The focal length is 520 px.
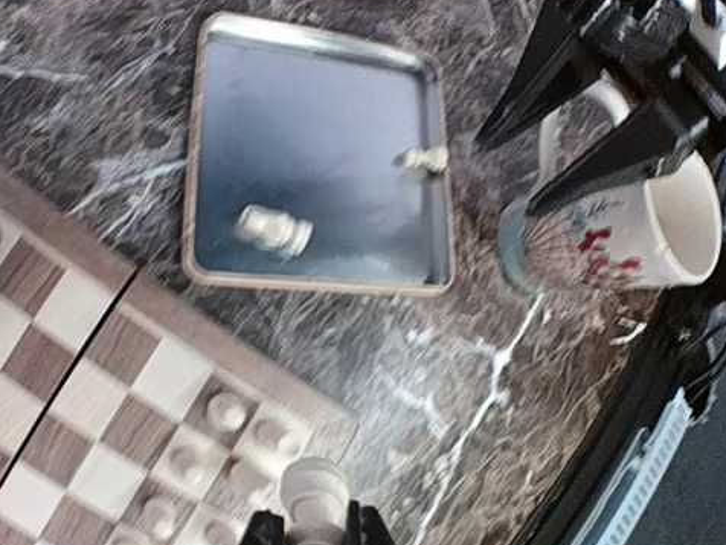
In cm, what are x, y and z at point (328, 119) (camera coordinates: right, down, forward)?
(-2.1, -9.8, 32.7)

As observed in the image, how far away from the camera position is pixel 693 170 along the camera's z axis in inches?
11.19

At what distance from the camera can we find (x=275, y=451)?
0.257m

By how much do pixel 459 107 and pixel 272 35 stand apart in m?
0.149

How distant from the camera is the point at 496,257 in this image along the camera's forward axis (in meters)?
0.371

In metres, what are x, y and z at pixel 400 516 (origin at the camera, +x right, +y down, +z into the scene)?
(0.027, 0.155, 0.310)

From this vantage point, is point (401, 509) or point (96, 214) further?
point (401, 509)

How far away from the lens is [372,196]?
33.3 cm

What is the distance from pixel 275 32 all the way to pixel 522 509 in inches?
14.84

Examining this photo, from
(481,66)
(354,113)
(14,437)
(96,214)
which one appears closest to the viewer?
(14,437)

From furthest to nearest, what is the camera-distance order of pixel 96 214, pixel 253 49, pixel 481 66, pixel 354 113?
pixel 481 66 > pixel 354 113 > pixel 253 49 > pixel 96 214

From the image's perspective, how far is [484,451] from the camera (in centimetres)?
34.4

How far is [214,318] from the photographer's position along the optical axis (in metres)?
0.278

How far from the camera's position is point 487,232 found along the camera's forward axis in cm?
37.0

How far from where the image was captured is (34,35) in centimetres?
24.8

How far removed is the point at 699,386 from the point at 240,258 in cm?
48.9

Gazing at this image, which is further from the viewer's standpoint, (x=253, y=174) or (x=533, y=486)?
(x=533, y=486)

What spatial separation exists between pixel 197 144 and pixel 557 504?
1.202 feet

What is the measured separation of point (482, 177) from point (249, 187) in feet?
0.574

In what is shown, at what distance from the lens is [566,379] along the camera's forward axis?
15.25 inches

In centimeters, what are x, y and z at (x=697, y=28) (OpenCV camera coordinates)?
(13.0, -8.9, 15.7)

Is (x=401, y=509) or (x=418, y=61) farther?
(x=418, y=61)

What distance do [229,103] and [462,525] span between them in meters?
0.317
